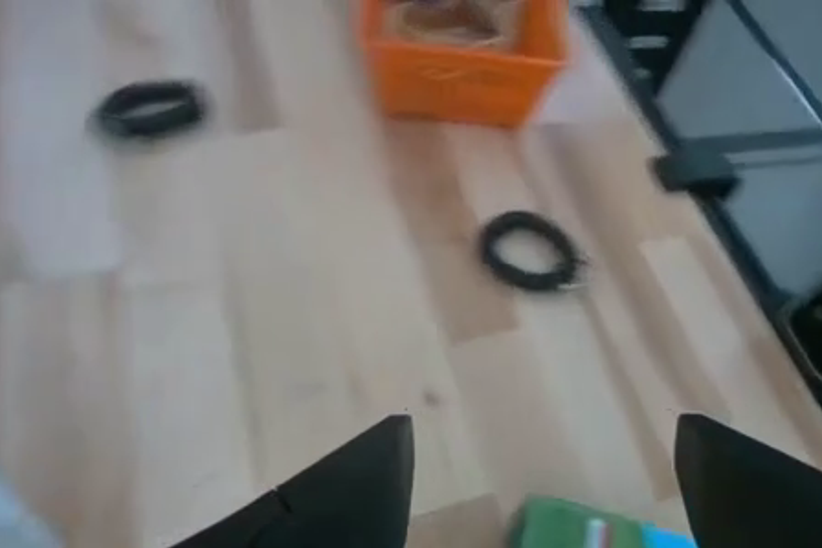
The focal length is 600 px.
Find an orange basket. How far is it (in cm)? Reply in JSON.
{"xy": [472, 85], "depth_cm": 33.3}
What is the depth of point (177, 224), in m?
0.29
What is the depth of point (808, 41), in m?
2.12
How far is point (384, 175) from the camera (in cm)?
33.2
